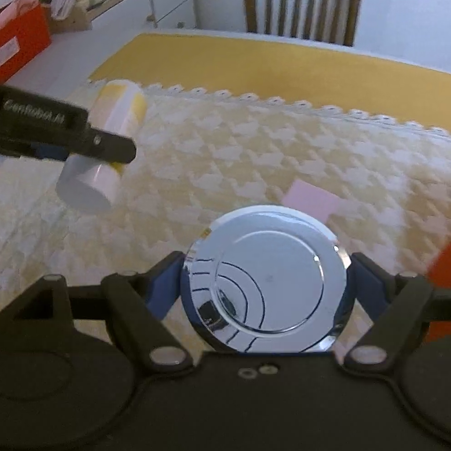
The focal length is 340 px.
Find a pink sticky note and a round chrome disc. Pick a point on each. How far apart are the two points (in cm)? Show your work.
Pink sticky note: at (311, 200), depth ≈ 28.8 cm
Round chrome disc: at (263, 278), depth ≈ 11.8 cm
Offset across the image ≈ 4.1 cm
Depth offset = 28.8 - 11.8 = 17.0 cm
Straight-line distance = sqrt(offset across the image^2 + depth offset^2) = sqrt(4.1^2 + 17.0^2) = 17.5 cm
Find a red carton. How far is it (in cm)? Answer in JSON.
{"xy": [3, 45], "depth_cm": 48.0}
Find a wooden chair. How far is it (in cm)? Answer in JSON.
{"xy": [302, 0], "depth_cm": 105.8}
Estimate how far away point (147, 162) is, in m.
0.350
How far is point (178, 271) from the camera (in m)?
0.119
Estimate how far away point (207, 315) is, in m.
0.112
